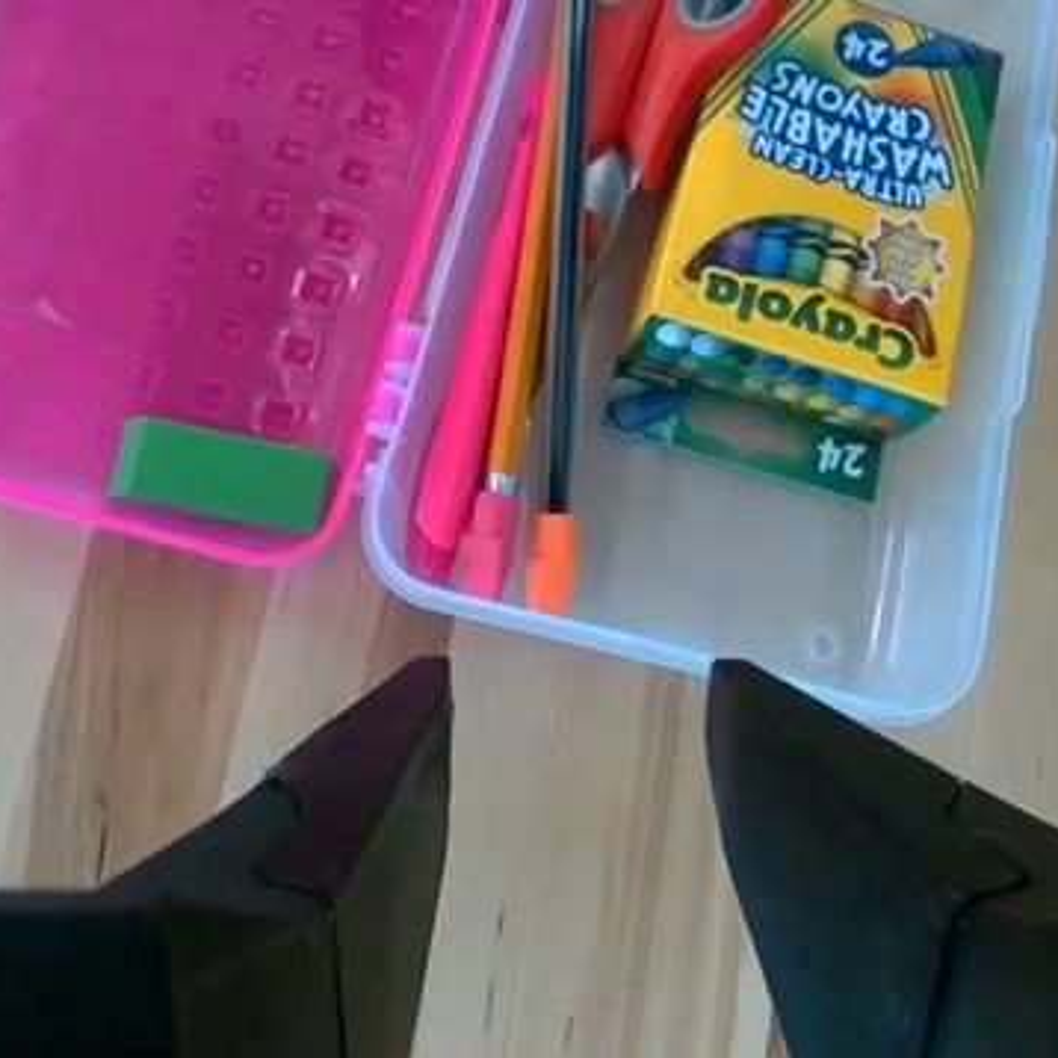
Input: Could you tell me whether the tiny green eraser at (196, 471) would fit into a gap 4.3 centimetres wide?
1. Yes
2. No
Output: 1.
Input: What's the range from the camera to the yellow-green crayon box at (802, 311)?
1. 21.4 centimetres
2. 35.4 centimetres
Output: 1.
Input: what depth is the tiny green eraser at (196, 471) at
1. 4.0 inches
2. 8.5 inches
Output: 2.
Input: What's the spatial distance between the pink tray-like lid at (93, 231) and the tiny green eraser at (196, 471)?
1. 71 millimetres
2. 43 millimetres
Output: 1.
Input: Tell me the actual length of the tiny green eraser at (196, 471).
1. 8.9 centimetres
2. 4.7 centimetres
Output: 2.
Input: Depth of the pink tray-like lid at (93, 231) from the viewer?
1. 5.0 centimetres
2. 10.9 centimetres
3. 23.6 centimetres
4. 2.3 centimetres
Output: 3.
